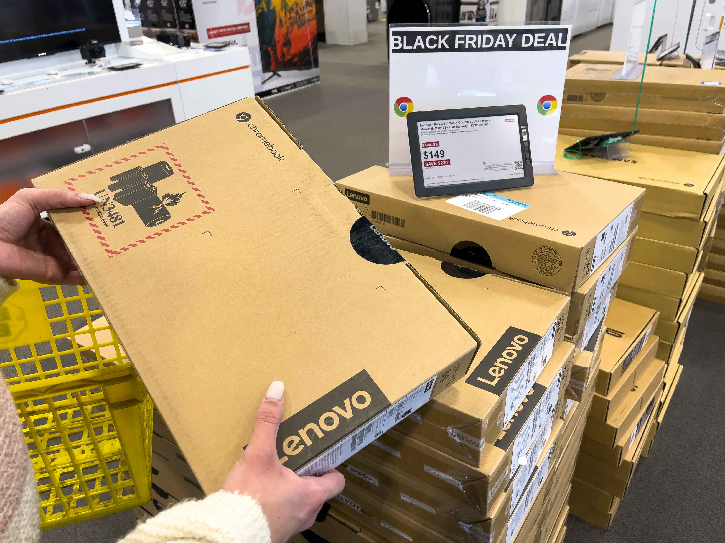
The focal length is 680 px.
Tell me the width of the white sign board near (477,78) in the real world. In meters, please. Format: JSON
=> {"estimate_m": 0.261}
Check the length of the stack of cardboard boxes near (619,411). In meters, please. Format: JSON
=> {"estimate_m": 0.410}
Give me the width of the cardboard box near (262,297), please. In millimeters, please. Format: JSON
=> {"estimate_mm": 289}
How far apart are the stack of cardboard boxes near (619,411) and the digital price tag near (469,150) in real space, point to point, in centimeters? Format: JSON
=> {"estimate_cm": 56.7}
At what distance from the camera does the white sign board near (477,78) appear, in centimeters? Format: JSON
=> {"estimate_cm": 102.6}
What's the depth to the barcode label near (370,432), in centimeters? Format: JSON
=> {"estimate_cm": 68.7}
